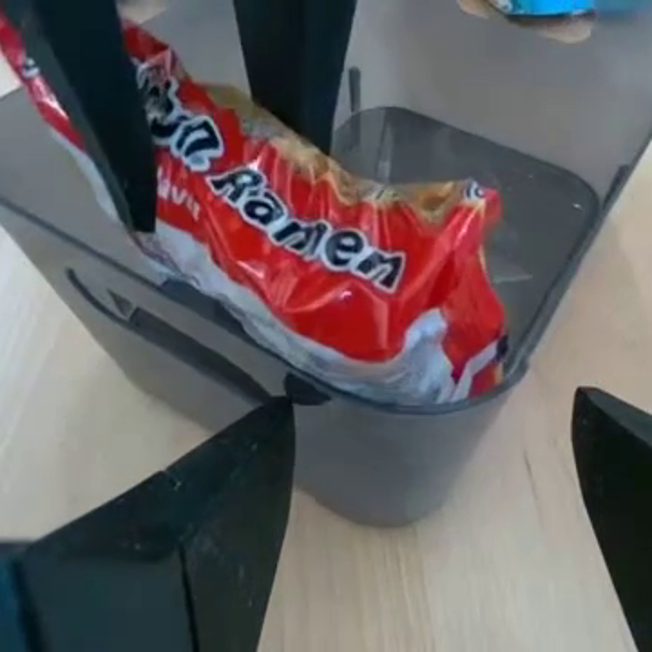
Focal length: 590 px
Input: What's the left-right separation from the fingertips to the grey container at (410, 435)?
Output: Left: 0.5 cm
